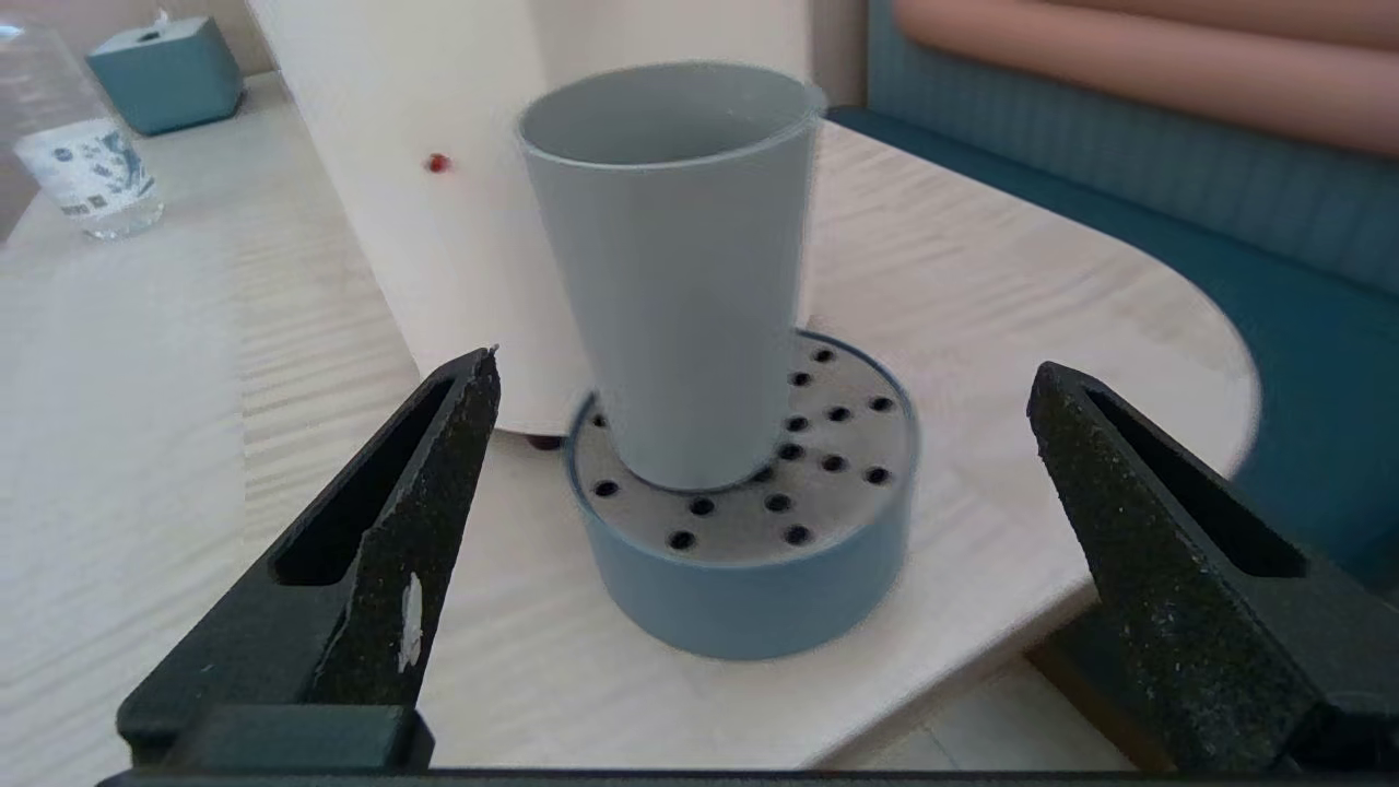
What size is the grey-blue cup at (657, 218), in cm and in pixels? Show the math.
Real span ~ 12.2 cm
Opposite edges: (627, 465), (677, 64)
Apparent span = sqrt((677 - 627)**2 + (465 - 64)**2) = 404 px
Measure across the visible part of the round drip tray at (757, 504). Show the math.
Real span ~ 10.9 cm
Opposite edges: (595, 556), (916, 455)
Apparent span = sqrt((916 - 595)**2 + (556 - 455)**2) = 337 px
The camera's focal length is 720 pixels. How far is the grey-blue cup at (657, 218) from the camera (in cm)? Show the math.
Distance = focal length * real span / apparent span = 720 * 12.2 / 404 = 21.7 cm
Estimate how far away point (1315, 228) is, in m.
0.821
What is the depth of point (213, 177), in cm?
66.5
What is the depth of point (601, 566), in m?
0.246
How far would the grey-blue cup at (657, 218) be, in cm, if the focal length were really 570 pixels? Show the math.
Distance = focal length * real span / apparent span = 570 * 12.2 / 404 = 17.2 cm
